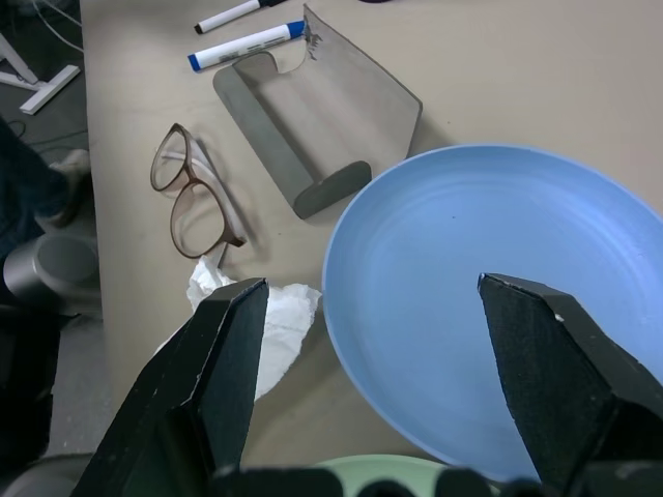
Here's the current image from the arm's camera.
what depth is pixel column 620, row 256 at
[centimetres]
22.6
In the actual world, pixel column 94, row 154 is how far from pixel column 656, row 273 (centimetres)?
37.7
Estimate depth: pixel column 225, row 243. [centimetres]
25.6
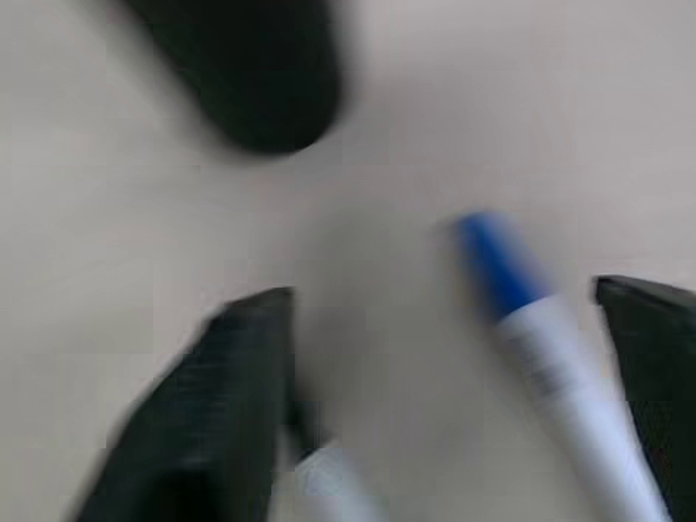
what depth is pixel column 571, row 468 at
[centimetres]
14.4
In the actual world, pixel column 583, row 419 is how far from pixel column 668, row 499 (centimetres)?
6.8
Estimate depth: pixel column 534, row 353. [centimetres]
15.0
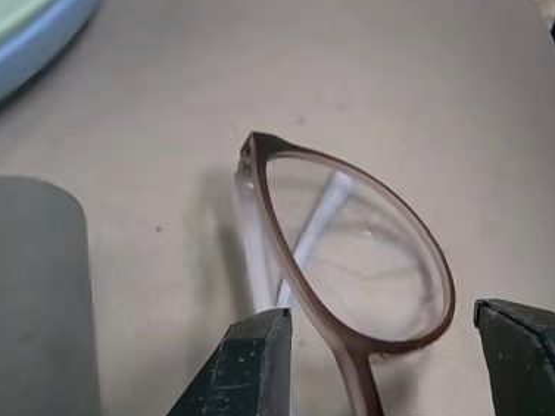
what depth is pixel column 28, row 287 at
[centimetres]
11.2
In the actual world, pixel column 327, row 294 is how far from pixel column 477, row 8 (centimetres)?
10.8
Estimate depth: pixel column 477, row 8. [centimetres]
17.7
